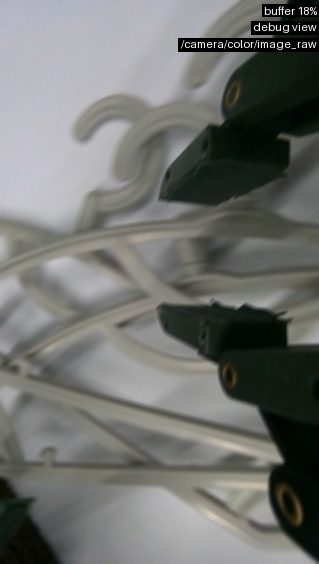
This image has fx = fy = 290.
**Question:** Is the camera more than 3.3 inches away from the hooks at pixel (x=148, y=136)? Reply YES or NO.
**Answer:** YES

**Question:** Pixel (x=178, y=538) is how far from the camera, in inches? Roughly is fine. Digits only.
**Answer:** 7

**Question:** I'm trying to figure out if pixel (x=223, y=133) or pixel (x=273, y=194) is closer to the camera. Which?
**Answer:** pixel (x=223, y=133)

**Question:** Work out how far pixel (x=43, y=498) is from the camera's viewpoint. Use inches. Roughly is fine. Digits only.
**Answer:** 9

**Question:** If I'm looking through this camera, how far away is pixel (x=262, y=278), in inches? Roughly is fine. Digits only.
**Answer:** 6

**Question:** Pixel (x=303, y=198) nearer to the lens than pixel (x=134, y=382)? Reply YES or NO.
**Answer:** YES

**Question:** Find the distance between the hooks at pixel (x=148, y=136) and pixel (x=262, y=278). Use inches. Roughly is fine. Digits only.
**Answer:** 4

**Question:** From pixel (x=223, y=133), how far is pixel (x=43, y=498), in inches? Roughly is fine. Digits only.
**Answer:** 11

